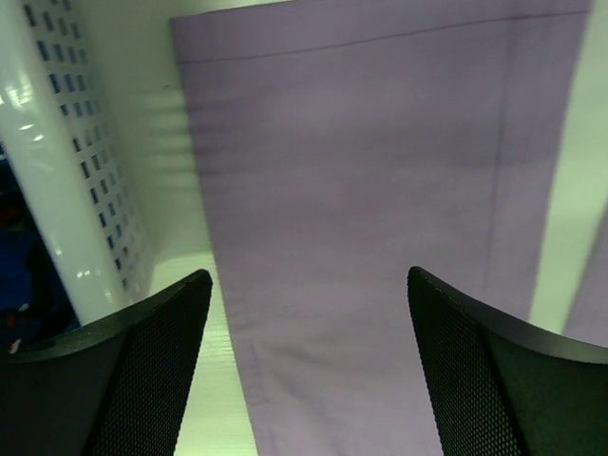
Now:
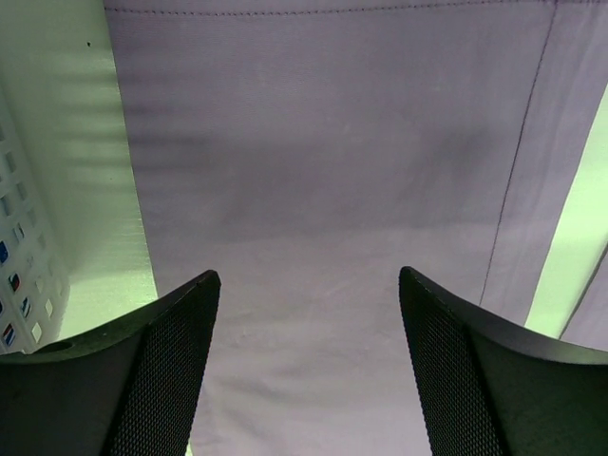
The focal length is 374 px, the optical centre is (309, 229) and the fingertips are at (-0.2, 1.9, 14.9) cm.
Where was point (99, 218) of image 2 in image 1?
[175, 213]
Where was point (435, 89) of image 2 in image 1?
[421, 97]
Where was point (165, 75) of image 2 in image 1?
[222, 103]
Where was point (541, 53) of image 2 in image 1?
[505, 61]
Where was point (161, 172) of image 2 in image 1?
[218, 175]
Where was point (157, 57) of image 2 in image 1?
[214, 92]
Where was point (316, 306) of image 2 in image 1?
[345, 280]
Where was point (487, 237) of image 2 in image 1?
[484, 217]
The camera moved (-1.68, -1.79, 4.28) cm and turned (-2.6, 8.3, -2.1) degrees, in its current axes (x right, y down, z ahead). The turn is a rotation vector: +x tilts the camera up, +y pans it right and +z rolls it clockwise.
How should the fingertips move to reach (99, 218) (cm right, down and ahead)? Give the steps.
Same point in image 1: (175, 213)
Lens distortion: small
Without the rotation = (175, 213) rotated by (2.6, -8.3, 2.1) degrees = (111, 188)
Parallax in y = 188 - 218 = -30 px
Pixels from centre = 188 - 229 = -41 px
Depth = (focal length * move down - pixels from centre * move ahead) / parallax = (374 * (-1.79) - (-41) * 4.28) / (-30) = (-669.46 - (-175.48)) / (-30) = -493.98 / (-30) = 16.5 cm
Right of the camera = (x - centre x) * depth / focal length = (99 - 309) * 16.5 / 374 = -9.3 cm
Down from the camera = (y - centre y) * depth / focal length = (218 - 229) * 16.5 / 374 = -0.5 cm
From the fingertips = (right, down, depth) - fingertips = (-9.3, -0.5, 16.5) - (-0.2, 1.9, 14.9) = (-9.1, -2.4, 1.6) cm
Between the fingers? no
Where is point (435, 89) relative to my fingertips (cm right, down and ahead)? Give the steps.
Same point in image 1: (421, 97)
Lens distortion: small
Without the rotation = (421, 97) rotated by (2.6, -8.3, 2.1) degrees = (370, 85)
Parallax in x = 370 - 435 = -65 px
Pixels from centre = 370 - 309 = 61 px
Depth = (focal length * move right - pixels from centre * move ahead) / parallax = (374 * (-1.68) - 61 * 4.28) / (-65) = (-628.32 - 261.08) / (-65) = -889.4 / (-65) = 13.7 cm
Right of the camera = (x - centre x) * depth / focal length = (435 - 309) * 13.7 / 374 = 4.6 cm
Down from the camera = (y - centre y) * depth / focal length = (89 - 229) * 13.7 / 374 = -5.1 cm
From the fingertips = (right, down, depth) - fingertips = (4.6, -5.1, 13.7) - (-0.2, 1.9, 14.9) = (4.8, -7.0, -1.2) cm
Between the fingers? no
